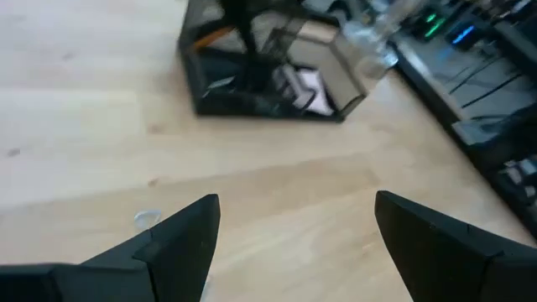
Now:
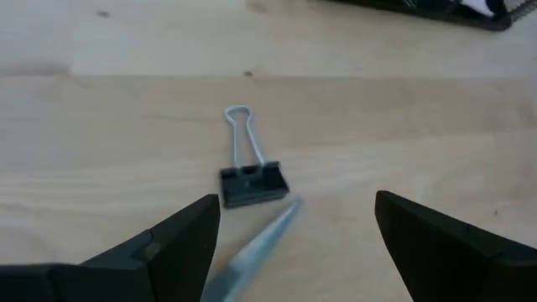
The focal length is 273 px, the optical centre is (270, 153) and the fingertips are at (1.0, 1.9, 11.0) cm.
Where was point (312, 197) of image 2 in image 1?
[221, 273]
